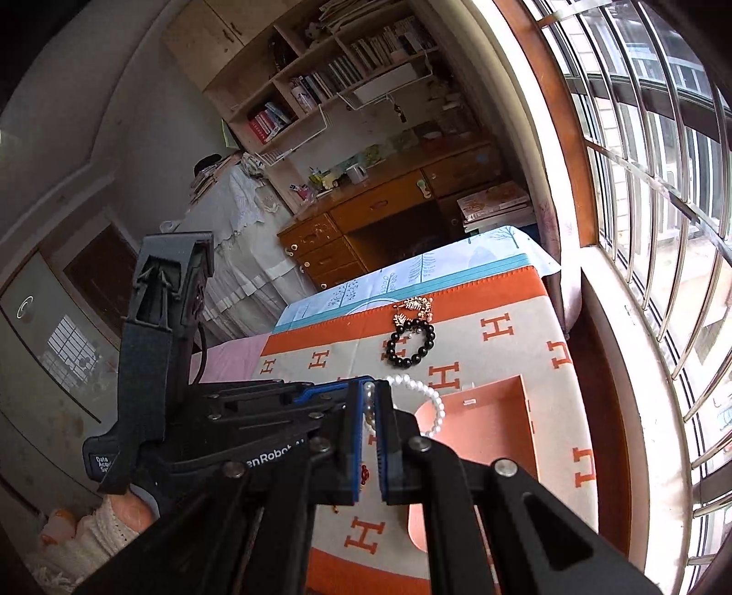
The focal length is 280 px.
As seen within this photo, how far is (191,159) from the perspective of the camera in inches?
60.33

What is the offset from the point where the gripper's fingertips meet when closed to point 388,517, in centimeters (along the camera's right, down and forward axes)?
(2.4, 20.2, 13.7)

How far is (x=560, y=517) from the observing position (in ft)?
0.137

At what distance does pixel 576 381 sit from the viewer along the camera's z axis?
256 mm

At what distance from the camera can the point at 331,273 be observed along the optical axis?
154.1cm

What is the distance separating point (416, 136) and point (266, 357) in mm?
1422

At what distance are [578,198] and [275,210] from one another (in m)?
1.540

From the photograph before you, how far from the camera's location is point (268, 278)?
153.0 centimetres

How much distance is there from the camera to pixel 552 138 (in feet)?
1.535

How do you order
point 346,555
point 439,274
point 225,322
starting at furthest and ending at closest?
point 225,322, point 439,274, point 346,555

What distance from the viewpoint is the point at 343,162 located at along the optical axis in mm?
1555

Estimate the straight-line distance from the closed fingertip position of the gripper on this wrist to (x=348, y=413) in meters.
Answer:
0.032

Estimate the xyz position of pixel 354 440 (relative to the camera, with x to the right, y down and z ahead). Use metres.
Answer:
(-0.004, 0.040, 0.083)

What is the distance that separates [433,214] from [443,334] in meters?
1.014

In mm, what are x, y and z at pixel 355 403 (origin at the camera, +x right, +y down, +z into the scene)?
(-5, 34, 105)

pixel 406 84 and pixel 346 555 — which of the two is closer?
pixel 346 555

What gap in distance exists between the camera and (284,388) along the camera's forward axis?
6.90 inches

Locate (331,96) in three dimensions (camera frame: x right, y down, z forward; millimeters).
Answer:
(-189, -1149, 1130)

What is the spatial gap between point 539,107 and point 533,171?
0.179 metres

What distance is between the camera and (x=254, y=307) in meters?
1.723

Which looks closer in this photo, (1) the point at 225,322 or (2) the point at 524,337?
(2) the point at 524,337

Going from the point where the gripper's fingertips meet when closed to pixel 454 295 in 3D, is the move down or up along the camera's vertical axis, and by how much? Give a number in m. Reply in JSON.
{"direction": "up", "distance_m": 0.071}

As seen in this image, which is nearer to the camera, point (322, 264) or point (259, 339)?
point (259, 339)

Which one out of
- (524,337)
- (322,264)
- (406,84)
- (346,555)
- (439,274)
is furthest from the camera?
(322,264)

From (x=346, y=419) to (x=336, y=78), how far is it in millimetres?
1590

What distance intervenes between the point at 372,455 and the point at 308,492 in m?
0.315

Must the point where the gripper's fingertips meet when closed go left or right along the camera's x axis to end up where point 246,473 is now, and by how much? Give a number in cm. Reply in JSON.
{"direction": "left", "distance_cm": 3.5}
